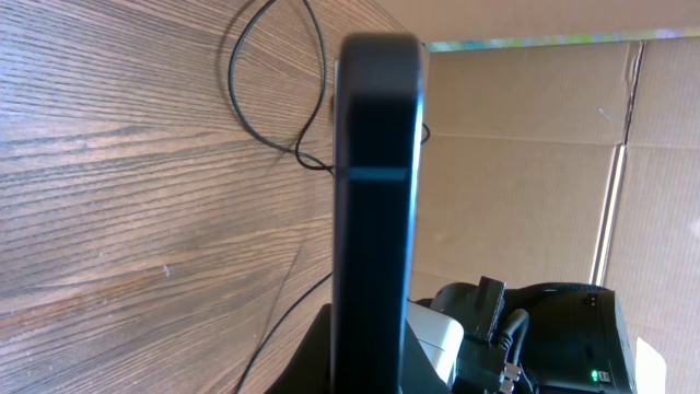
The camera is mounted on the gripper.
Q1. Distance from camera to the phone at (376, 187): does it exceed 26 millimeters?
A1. Yes.

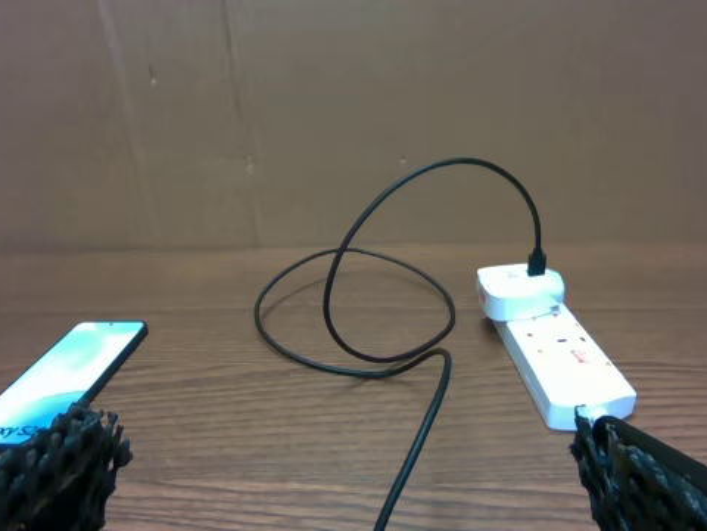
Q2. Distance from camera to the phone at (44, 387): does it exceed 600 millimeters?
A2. No.

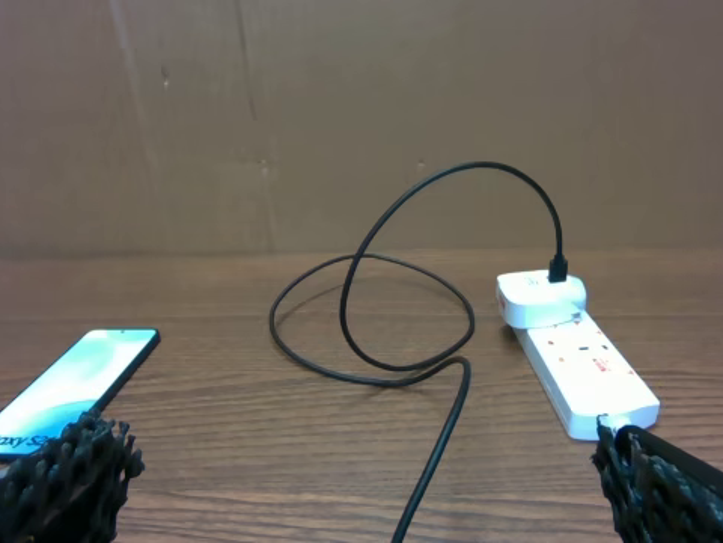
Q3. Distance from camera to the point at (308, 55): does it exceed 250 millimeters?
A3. Yes.

